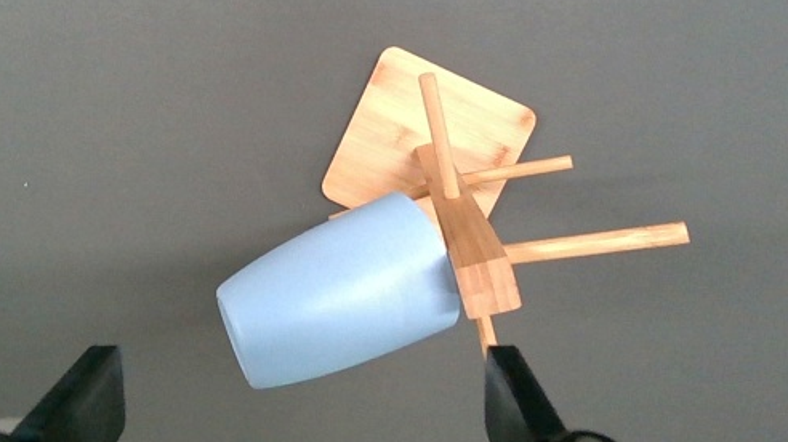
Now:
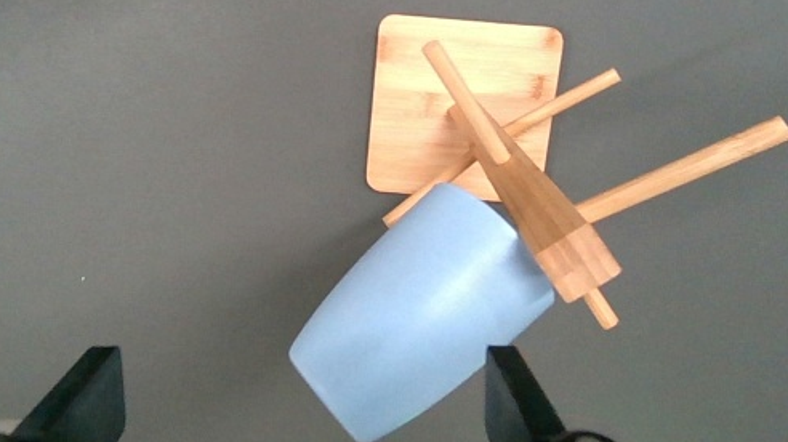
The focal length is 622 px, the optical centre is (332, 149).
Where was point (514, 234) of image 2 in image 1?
[444, 251]
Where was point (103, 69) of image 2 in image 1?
[120, 0]
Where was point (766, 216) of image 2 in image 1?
[654, 339]
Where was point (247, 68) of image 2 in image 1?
[251, 47]
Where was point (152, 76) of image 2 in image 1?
[163, 23]
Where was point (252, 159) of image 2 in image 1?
[225, 130]
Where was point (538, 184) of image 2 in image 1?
[476, 221]
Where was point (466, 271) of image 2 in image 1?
[394, 267]
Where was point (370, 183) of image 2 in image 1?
[324, 189]
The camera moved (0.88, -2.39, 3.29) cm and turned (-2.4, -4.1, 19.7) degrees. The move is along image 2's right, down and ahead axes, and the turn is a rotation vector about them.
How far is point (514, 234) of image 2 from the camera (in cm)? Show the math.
Same point in image 1: (444, 251)
Lens distortion: small
With the camera's turn undone = (444, 251) rotated by (2.4, 4.1, -19.7) degrees = (513, 175)
Disparity in y = 175 - 234 = -59 px
Pixels from centre = 175 - 149 = 26 px
Depth = (focal length * move down - pixels from centre * move ahead) / disparity = (622 * (-2.39) - 26 * 3.29) / (-59) = (-1486.58 - 85.54) / (-59) = -1572.12 / (-59) = 26.6 cm
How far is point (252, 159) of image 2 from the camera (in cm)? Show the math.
Same point in image 1: (225, 130)
Lens distortion: small
With the camera's turn undone = (225, 130) rotated by (2.4, 4.1, -19.7) degrees = (265, 134)
Disparity in y = 134 - 159 = -25 px
Pixels from centre = 134 - 149 = -15 px
Depth = (focal length * move down - pixels from centre * move ahead) / disparity = (622 * (-2.39) - (-15) * 3.29) / (-25) = (-1486.58 - (-49.35)) / (-25) = -1437.23 / (-25) = 57.5 cm
